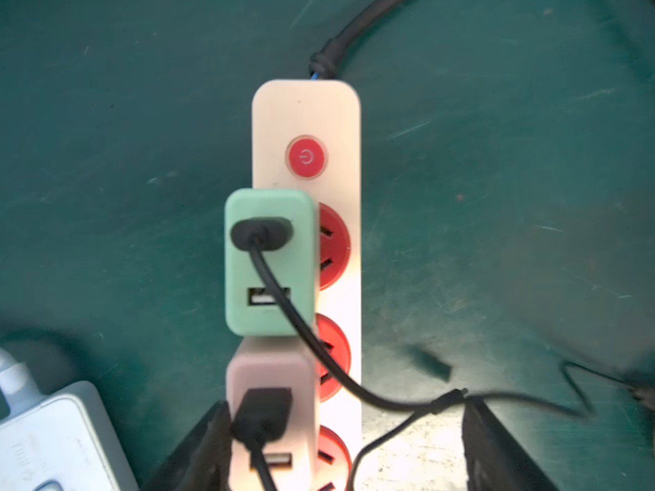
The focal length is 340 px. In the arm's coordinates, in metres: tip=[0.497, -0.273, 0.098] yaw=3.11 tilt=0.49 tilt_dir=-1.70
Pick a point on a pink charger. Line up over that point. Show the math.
Pink charger: pixel (271, 371)
Spot straight below the gripper: (340, 339)
Error right in the picture ≈ -0.021 m
Error up in the picture ≈ 0.008 m (measured parallel to the ground, though from here the point appears below the landing spot)
Picture right, in the arm's axes = (cos(yaw), sin(yaw)) = (cos(3.11), sin(3.11)) = (-1.000, 0.032)
Picture up, in the arm's axes = (-sin(yaw), cos(yaw)) = (-0.032, -1.000)
Move = error right × picture right + error up × picture up = -0.021 × (-1.000, 0.032) + 0.008 × (-0.032, -1.000) = (0.021, -0.009) m
New position = tip + move = (0.497, -0.273) + (0.021, -0.009) = (0.518, -0.282) m
Length of the move = √(0.021² + (-0.009)²) = 0.023 m
Already lined up (within 0.02 m)? 0.023 ≥ 0.02, so no
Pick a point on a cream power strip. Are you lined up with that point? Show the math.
Cream power strip: pixel (307, 114)
Spot straight below the gripper: (340, 339)
Error right in the picture ≈ -0.014 m
Error up in the picture ≈ 0.089 m
Picture right, in the arm's axes = (cos(yaw), sin(yaw)) = (cos(3.11), sin(3.11)) = (-1.000, 0.032)
Picture up, in the arm's axes = (-sin(yaw), cos(yaw)) = (-0.032, -1.000)
Move = error right × picture right + error up × picture up = -0.014 × (-1.000, 0.032) + 0.089 × (-0.032, -1.000) = (0.011, -0.089) m
New position = tip + move = (0.497, -0.273) + (0.011, -0.089) = (0.508, -0.362) m
Length of the move = √(0.011² + (-0.089)²) = 0.090 m
Lined up (within 0.02 m)? 0.090 ≥ 0.02, so no
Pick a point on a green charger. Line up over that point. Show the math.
Green charger: pixel (271, 260)
Spot straight below the gripper: (340, 339)
Error right in the picture ≈ -0.021 m
Error up in the picture ≈ 0.037 m
Picture right, in the arm's axes = (cos(yaw), sin(yaw)) = (cos(3.11), sin(3.11)) = (-1.000, 0.032)
Picture up, in the arm's axes = (-sin(yaw), cos(yaw)) = (-0.032, -1.000)
Move = error right × picture right + error up × picture up = -0.021 × (-1.000, 0.032) + 0.037 × (-0.032, -1.000) = (0.020, -0.038) m
New position = tip + move = (0.497, -0.273) + (0.020, -0.038) = (0.517, -0.311) m
Length of the move = √(0.020² + (-0.038)²) = 0.043 m
Already lined up (within 0.02 m)? 0.043 ≥ 0.02, so no
